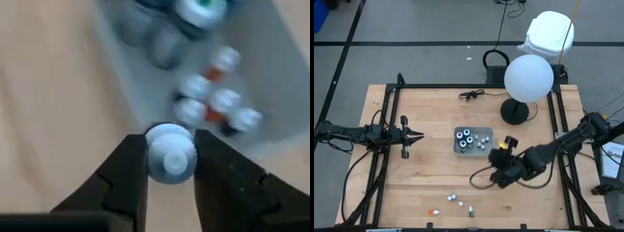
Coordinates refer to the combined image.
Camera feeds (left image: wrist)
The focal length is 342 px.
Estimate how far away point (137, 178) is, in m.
0.072
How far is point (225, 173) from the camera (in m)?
0.073
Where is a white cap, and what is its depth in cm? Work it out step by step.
Location: (167, 147)
Edge pixels: (169, 123), (174, 183)
Span in pixels = √((174 - 169)² + (183 - 123)²) = 60 px
Actual span ≈ 1.7 cm
Depth = focal length · actual span / span in pixels = 342 · 1.7 / 60 = 9.7 cm
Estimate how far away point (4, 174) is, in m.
0.269
